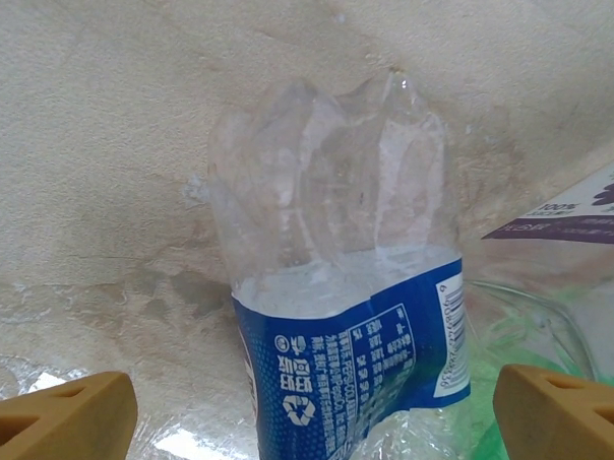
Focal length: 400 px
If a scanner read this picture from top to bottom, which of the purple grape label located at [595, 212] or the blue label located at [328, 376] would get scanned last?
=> The blue label.
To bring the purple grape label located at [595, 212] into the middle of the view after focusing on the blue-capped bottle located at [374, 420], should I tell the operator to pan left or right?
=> Right.
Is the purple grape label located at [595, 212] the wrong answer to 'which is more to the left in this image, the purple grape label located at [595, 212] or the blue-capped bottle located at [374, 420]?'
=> Yes.
